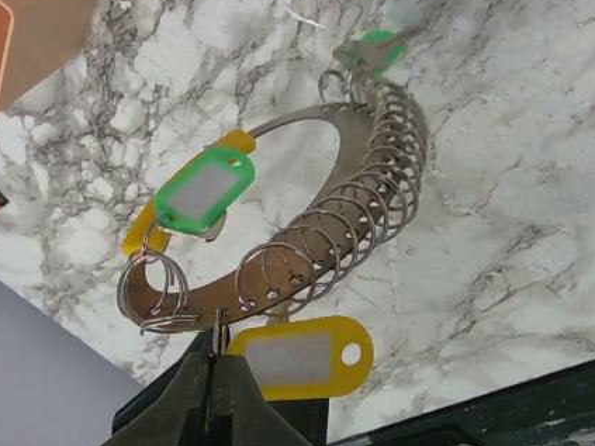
[request] Tell me the width of the green-tagged key @ column 190, row 203 in the real world. Give it in centimetres.
[reply] 2.0 centimetres
[request] Which one is more distant from the lens: the yellow key @ column 237, row 139 or the yellow-tagged key @ column 310, row 358?
A. the yellow key
B. the yellow-tagged key
[reply] A
[request] How far into the scene is the green-tagged key @ column 190, row 203, counting from the camera?
A. 9.6 centimetres
B. 18.9 centimetres
[reply] B
